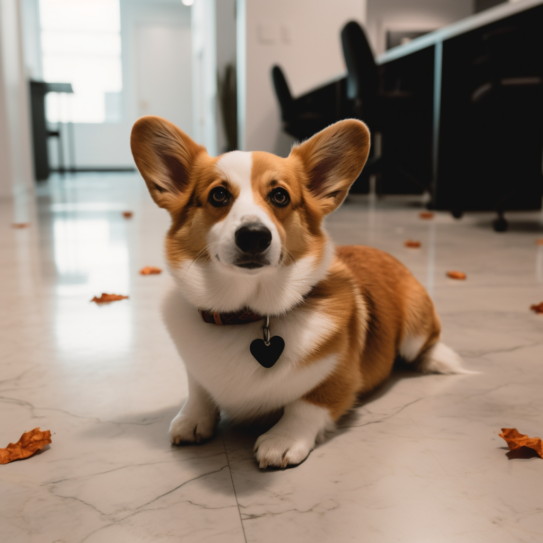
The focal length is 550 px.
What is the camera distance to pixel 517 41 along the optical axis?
4.11m

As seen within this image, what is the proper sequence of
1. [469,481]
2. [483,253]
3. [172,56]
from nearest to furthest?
[469,481], [483,253], [172,56]

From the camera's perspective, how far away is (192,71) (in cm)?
1368

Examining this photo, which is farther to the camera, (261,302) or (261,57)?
(261,57)

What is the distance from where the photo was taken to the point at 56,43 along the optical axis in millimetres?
12898

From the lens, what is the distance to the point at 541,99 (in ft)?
14.1

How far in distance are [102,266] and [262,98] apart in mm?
4835

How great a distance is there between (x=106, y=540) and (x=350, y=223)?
3.77 m

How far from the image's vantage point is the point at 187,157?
1.15 meters

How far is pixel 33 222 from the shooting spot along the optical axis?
177 inches

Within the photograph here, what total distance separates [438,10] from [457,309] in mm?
11253

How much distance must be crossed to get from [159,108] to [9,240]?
10766mm

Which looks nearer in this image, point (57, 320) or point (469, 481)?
point (469, 481)

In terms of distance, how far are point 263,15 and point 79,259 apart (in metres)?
4.84

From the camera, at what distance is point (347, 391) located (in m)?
1.16

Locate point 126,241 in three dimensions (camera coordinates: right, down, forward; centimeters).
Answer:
(-95, -20, 362)

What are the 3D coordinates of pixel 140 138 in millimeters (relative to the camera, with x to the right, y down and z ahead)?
(-270, -274, 1133)

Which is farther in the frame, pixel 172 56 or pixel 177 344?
pixel 172 56

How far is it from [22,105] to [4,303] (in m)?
6.43

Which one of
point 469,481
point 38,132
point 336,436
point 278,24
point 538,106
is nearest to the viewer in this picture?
point 469,481

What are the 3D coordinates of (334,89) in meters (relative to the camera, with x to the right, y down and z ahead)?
(0.75, -2.18, 6.59)

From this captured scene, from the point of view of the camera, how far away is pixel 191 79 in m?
13.8

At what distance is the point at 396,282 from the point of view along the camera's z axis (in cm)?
146
